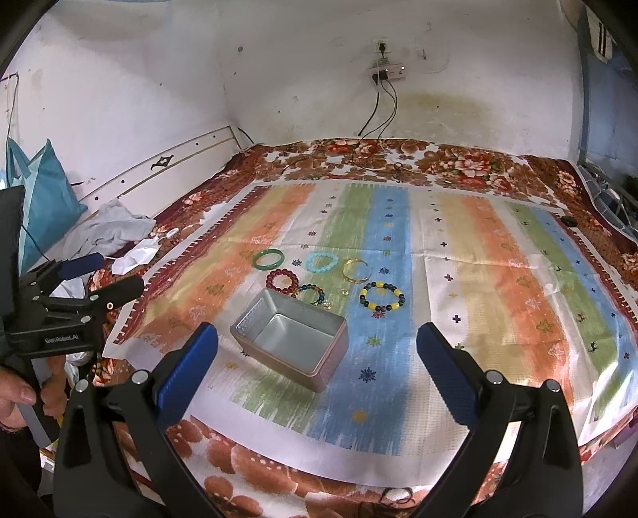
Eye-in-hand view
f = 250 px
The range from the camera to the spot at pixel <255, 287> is 484 mm.
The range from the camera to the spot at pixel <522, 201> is 697 mm.
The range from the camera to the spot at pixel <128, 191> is 789 mm.
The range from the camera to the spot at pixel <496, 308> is 360 mm.
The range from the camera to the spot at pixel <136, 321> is 415 mm.
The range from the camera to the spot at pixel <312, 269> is 518 mm.
